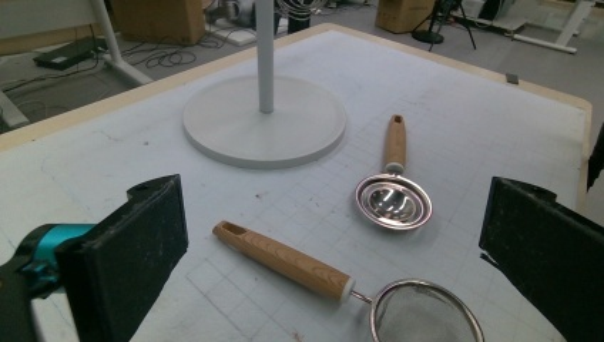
The real width of the handle seen at (288, 261) is roughly 2.0 centimeters.
The distance from the camera to the handle seen at (288, 261) is 22.9 centimeters.
Along its longest axis, the handle seen at (288, 261) measures 12.0 centimeters.
